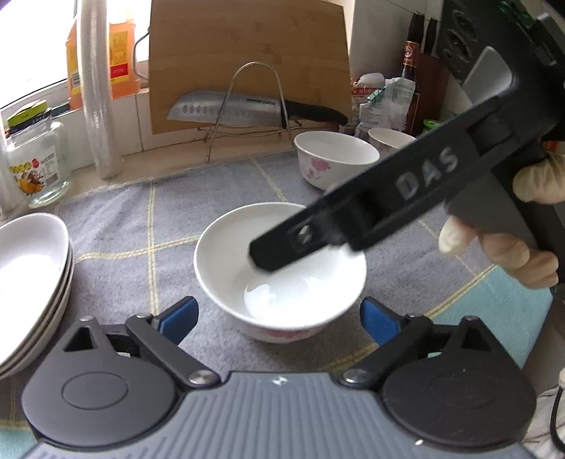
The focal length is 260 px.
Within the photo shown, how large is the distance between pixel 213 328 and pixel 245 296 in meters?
0.034

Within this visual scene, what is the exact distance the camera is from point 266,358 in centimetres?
15.9

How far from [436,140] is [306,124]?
0.415 m

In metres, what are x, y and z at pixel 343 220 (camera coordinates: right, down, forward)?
(0.018, -0.005, 0.077)

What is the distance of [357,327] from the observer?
0.591 ft

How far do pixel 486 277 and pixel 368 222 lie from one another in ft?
0.831

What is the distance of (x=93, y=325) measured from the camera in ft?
0.249

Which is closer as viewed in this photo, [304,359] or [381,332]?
[381,332]

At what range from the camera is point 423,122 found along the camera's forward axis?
20.12 inches

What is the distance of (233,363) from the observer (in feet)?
0.507

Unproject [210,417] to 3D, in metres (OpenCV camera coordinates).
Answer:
(-0.015, 0.039, 0.046)

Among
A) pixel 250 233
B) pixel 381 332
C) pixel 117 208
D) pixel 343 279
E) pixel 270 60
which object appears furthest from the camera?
pixel 270 60

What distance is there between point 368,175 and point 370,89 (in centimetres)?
53.9

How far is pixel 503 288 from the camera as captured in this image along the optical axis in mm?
209

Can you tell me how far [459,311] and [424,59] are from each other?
536 mm

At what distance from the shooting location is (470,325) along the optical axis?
0.076m

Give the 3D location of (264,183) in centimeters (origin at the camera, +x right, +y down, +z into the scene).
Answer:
(-2.1, -6.8, 32.8)

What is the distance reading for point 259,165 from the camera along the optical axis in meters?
0.367

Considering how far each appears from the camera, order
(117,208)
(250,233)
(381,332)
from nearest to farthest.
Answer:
1. (381,332)
2. (250,233)
3. (117,208)

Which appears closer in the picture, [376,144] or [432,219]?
[432,219]

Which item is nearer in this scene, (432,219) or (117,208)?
(117,208)

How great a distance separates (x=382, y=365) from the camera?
0.064 meters

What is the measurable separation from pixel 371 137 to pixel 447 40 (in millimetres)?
276
